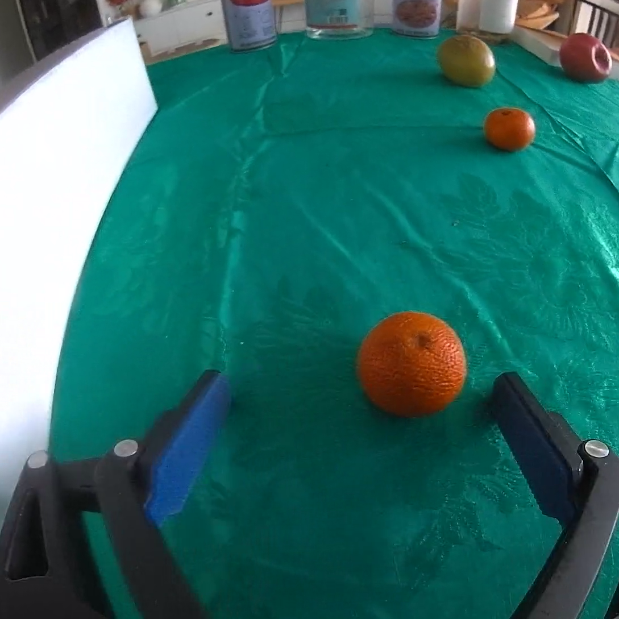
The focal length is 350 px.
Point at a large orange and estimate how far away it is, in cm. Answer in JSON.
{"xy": [410, 364], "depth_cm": 9.7}
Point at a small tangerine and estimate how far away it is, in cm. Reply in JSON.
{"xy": [510, 128], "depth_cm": 19.3}
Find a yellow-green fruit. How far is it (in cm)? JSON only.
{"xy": [466, 59], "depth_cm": 24.5}
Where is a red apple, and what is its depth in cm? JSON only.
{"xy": [585, 57], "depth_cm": 28.6}
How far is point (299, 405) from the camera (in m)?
0.114
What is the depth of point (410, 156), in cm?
20.0
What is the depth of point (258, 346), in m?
0.127
